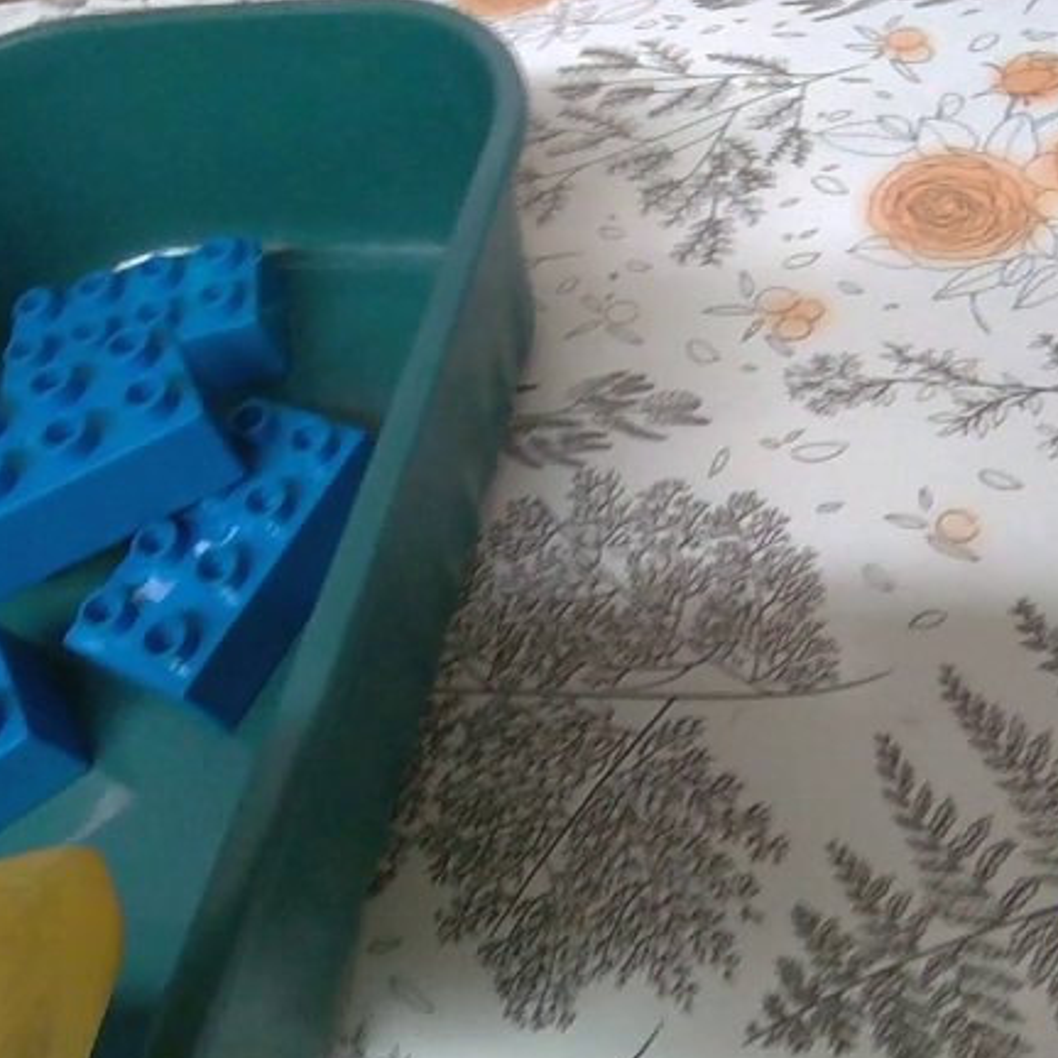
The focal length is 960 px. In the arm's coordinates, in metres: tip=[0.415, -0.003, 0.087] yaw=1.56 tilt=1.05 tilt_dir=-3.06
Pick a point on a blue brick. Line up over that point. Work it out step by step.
Blue brick: pixel (214, 591)
Spot straight below the gripper: (668, 999)
Error right in the image ≈ -0.078 m
Error up in the image ≈ 0.068 m
Image right, in the arm's axes = (cos(yaw), sin(yaw)) = (cos(1.56), sin(1.56)) = (0.011, 1.000)
Image up, in the arm's axes = (-sin(yaw), cos(yaw)) = (-1.000, 0.011)
Move = error right × image right + error up × image up = -0.078 × (0.011, 1.000) + 0.068 × (-1.000, 0.011) = (-0.069, -0.077) m
Target = tip + move = (0.415, -0.003) + (-0.069, -0.077) = (0.346, -0.080) m
Length of the move = √((-0.069)² + (-0.077)²) = 0.103 m
Lined up before moving (within 0.02 m)? 0.103 ≥ 0.02, so no
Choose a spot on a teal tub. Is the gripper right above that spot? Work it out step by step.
Teal tub: pixel (344, 133)
Spot straight below the gripper: (668, 999)
Error right in the image ≈ -0.060 m
Error up in the image ≈ 0.182 m
Image right, in the arm's axes = (cos(yaw), sin(yaw)) = (cos(1.56), sin(1.56)) = (0.011, 1.000)
Image up, in the arm's axes = (-sin(yaw), cos(yaw)) = (-1.000, 0.011)
Move = error right × image right + error up × image up = -0.060 × (0.011, 1.000) + 0.182 × (-1.000, 0.011) = (-0.183, -0.058) m
Target = tip + move = (0.415, -0.003) + (-0.183, -0.058) = (0.232, -0.061) m
Length of the move = √((-0.183)² + (-0.058)²) = 0.192 m
Lined up (within 0.02 m)? 0.192 ≥ 0.02, so no
